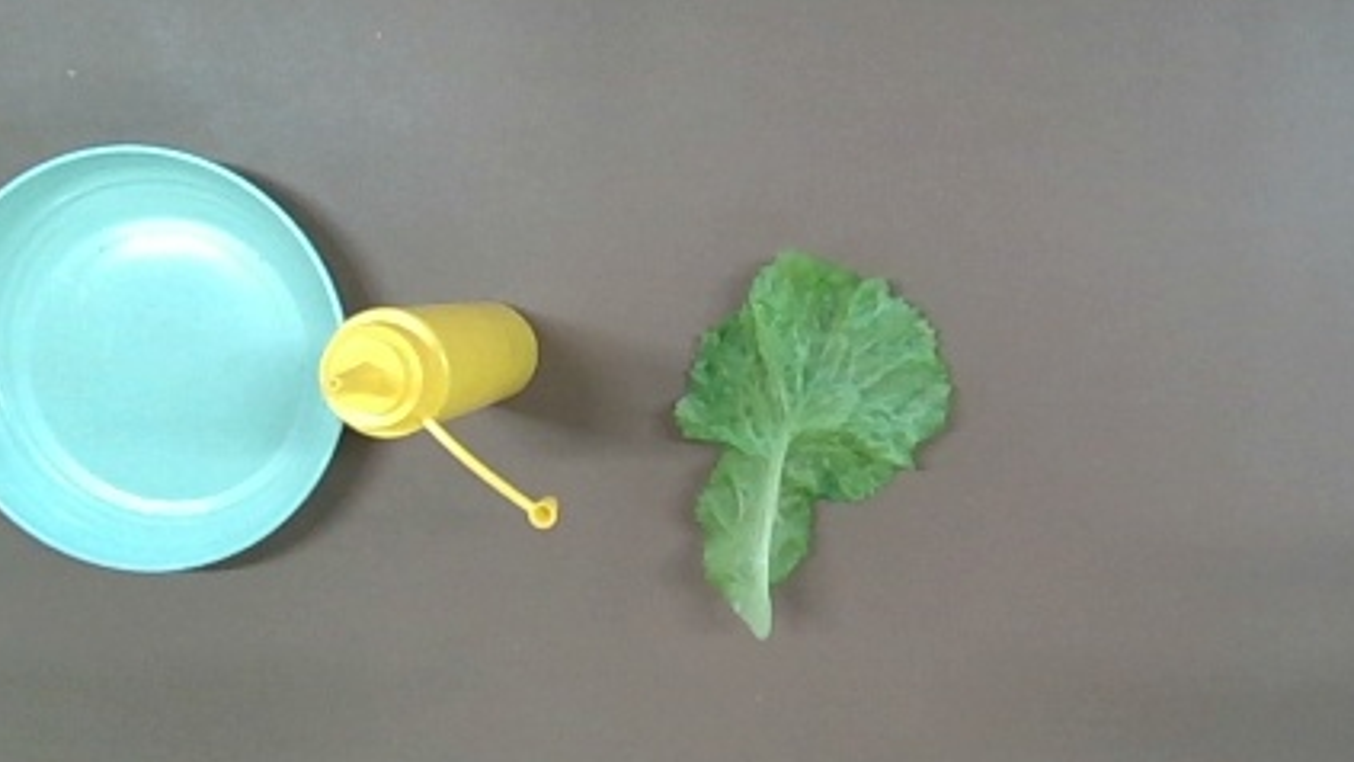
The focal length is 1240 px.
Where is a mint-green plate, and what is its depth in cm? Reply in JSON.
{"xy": [136, 315], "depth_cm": 58.8}
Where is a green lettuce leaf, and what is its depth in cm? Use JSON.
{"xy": [817, 389], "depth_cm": 57.2}
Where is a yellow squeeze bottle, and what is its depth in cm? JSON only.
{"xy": [404, 366], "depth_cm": 44.1}
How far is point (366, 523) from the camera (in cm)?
60.1
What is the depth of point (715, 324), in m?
0.59
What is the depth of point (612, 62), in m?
0.58
